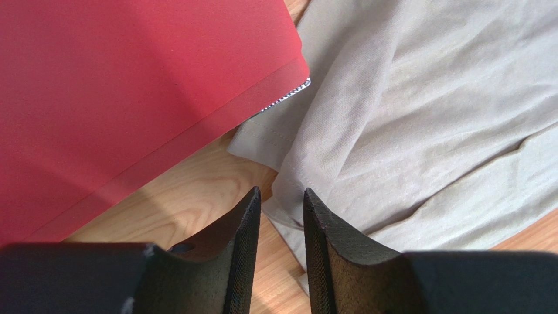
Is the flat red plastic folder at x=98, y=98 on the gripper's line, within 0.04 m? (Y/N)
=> N.
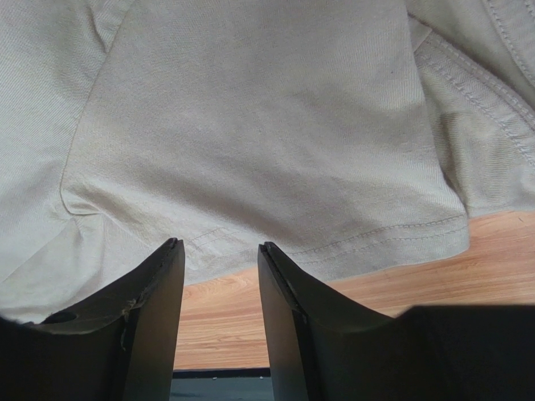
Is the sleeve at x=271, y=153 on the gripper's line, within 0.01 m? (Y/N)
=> N.
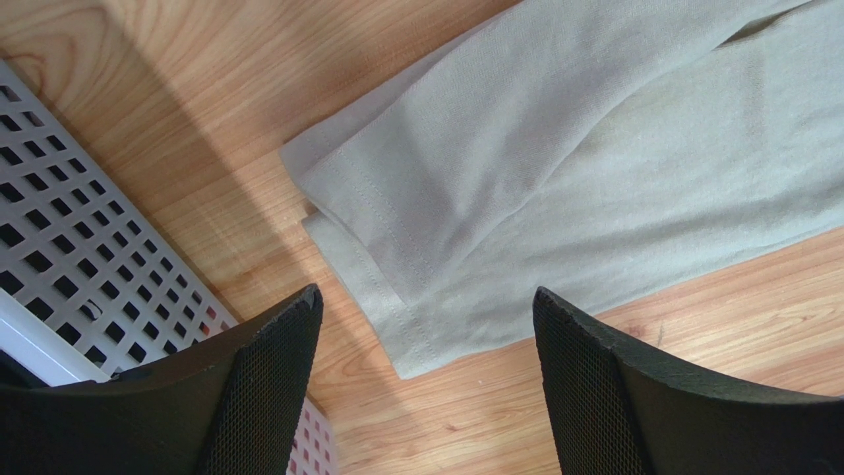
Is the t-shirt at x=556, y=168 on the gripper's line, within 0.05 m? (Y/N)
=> N.
